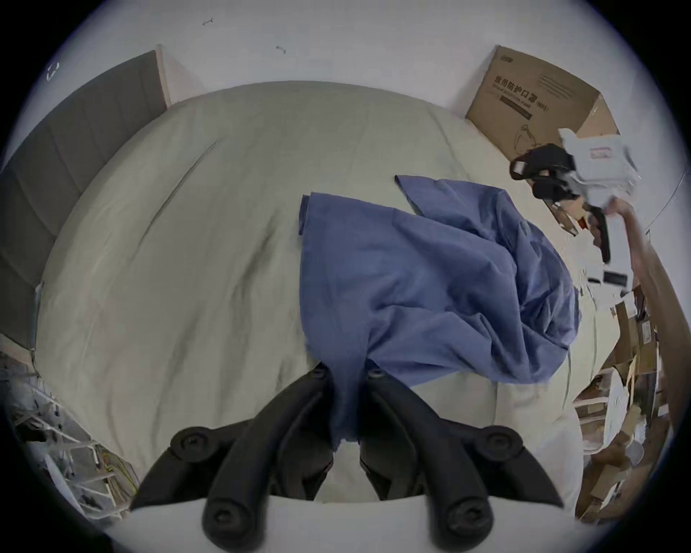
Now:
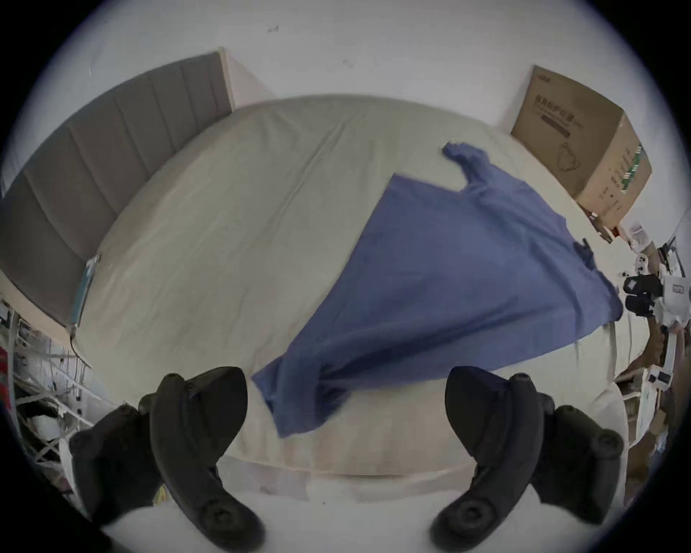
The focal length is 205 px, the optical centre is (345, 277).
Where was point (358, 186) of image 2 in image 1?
[210, 201]
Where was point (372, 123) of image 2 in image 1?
[277, 114]
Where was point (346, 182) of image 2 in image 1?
[201, 197]
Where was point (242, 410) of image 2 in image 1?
on the gripper
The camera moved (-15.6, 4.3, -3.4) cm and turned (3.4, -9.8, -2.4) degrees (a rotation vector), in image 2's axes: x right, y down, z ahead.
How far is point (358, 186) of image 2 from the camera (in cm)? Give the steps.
Same point in image 1: (210, 201)
Lens distortion: too large to triangulate
Estimated depth ≈ 29.3 cm
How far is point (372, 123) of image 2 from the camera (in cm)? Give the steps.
Same point in image 1: (277, 114)
Lens distortion: too large to triangulate
Estimated depth ≈ 46.1 cm
